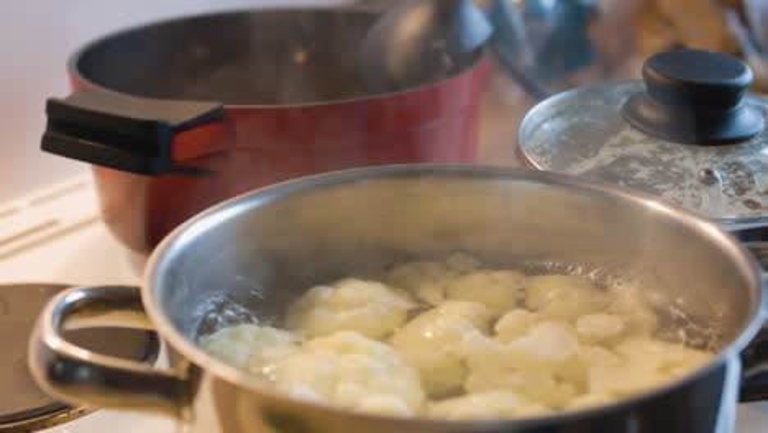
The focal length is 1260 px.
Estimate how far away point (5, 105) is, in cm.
82.7
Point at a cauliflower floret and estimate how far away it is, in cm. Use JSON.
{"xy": [352, 376], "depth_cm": 49.0}
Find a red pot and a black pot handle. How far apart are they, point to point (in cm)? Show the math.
Red pot: at (243, 112), depth ≈ 64.4 cm
Black pot handle: at (123, 130), depth ≈ 62.0 cm
Difference in the image plane ≈ 5.7 cm
Depth difference = 64.4 - 62.0 = 2.4 cm
Total distance = √(difference in the image plane² + depth difference²) = √(5.7² + 2.4²) = 6.2 cm
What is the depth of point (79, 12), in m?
0.855
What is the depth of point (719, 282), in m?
0.517
